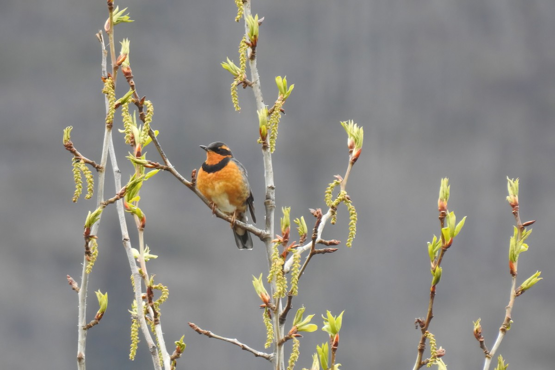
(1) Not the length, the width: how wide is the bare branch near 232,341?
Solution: 0.01 m
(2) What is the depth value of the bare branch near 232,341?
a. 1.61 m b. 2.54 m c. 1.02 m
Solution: a.
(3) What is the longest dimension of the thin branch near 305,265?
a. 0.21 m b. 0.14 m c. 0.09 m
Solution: a.
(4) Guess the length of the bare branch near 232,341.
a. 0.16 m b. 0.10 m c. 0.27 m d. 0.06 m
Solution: a.
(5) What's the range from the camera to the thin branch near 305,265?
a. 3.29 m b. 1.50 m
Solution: b.
